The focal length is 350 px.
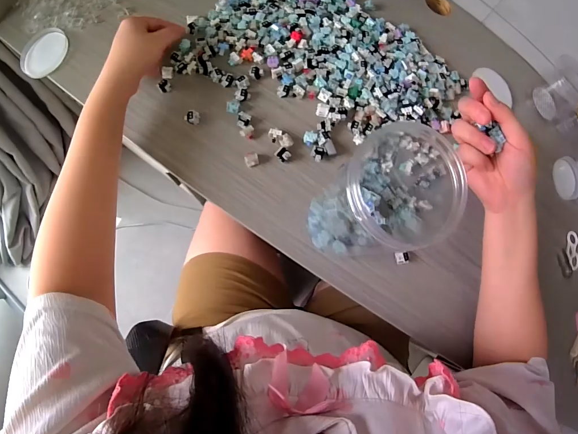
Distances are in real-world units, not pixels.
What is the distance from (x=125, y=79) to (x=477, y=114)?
0.345 m

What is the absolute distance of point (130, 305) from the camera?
3.641 feet

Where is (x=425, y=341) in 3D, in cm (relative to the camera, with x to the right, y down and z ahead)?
(17.1, 15.7, 39.5)

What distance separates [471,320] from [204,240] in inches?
17.76

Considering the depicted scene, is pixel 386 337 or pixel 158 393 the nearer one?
pixel 158 393

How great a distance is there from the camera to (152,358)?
0.409m

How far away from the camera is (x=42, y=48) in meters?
0.377

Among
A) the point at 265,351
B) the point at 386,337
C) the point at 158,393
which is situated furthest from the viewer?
the point at 386,337

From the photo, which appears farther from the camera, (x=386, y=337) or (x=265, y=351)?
(x=386, y=337)

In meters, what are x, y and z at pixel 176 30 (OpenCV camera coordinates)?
(-0.134, -0.224, 0.364)

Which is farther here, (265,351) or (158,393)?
(265,351)

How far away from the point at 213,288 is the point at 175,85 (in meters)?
0.309

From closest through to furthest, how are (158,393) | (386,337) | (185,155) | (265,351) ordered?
(158,393) < (265,351) < (185,155) < (386,337)

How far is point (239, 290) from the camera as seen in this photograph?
0.543 m

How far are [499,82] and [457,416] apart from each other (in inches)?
18.46

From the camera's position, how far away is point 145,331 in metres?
0.438

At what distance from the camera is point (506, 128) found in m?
0.266

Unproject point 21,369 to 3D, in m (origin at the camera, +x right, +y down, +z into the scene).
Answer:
(-0.207, 0.128, 0.198)

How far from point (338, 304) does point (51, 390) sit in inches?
17.85

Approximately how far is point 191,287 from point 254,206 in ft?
0.747

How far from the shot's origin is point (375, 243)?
398 millimetres

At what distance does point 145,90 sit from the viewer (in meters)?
0.389

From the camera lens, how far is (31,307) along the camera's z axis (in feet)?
0.817
